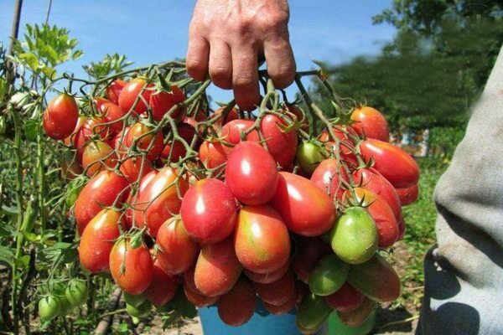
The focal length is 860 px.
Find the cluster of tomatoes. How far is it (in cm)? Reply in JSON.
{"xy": [235, 203], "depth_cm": 73.5}
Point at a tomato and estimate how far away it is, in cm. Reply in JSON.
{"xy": [159, 199], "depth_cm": 75.9}
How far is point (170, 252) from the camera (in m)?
0.739
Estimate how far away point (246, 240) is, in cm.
71.2
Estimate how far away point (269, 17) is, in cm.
85.0
